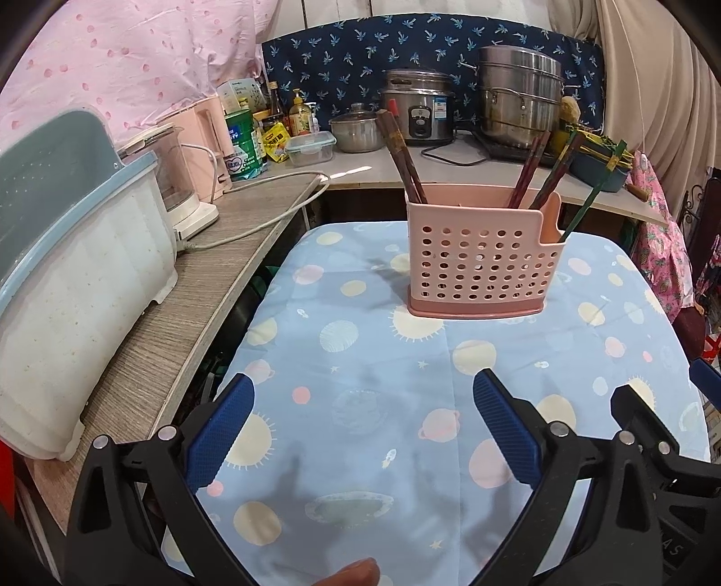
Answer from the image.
Work out how far the spot at pixel [476, 140] is from the spot at pixel [143, 284].
A) 76.8 inches B) 42.6 inches
B
Looking at this photo, what's the depth of the spot at pixel [366, 418]?
A) 9.8 inches B) 4.5 inches C) 21.0 inches
A
Distance of the spot at pixel [143, 284] from the lens?
A) 10.1 inches B) 19.2 inches C) 36.4 inches D) 69.0 inches
A
How long would a straight line from the spot at pixel [522, 364] to the spot at pixel [334, 226] be?
A) 29.4 inches B) 16.1 inches
B
